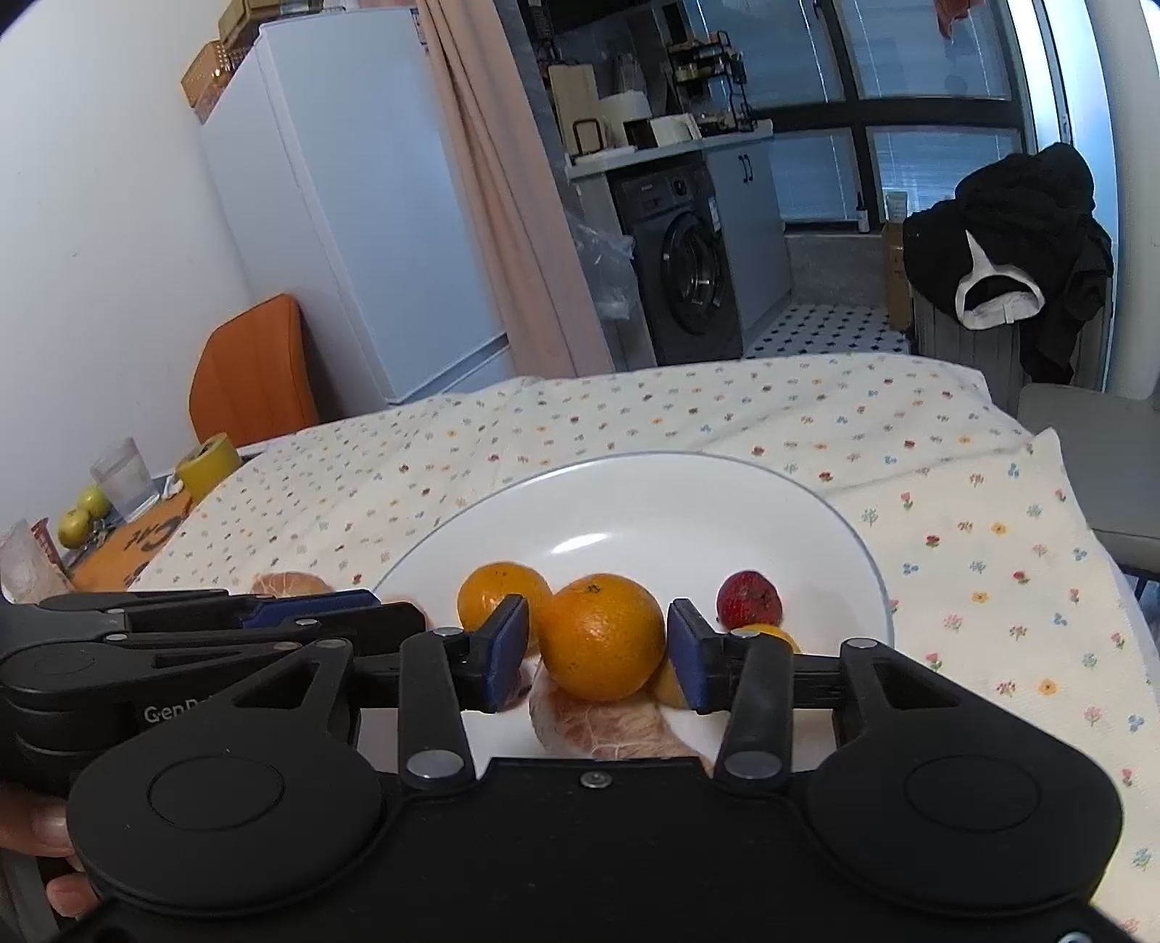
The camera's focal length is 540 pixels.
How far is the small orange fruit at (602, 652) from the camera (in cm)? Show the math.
True span: about 3.4 cm
Endpoints: (602, 574), (602, 701)
Span in pixels = 701 - 574 = 127 px
Depth = focal length * true span / span in pixels = 540 * 3.4 / 127 = 14.5 cm
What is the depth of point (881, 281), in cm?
214.2
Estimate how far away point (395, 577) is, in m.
0.231
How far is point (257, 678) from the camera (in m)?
0.071
